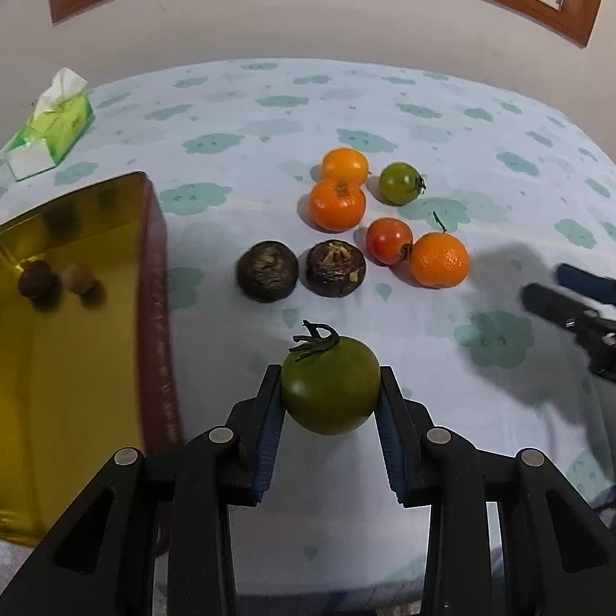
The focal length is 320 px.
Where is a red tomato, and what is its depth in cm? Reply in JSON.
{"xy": [388, 238], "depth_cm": 20.5}
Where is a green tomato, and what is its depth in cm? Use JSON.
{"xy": [330, 379], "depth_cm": 9.9}
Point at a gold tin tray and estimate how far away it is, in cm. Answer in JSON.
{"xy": [64, 381], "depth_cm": 15.1}
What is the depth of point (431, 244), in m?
0.192
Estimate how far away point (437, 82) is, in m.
0.487
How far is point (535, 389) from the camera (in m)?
0.177
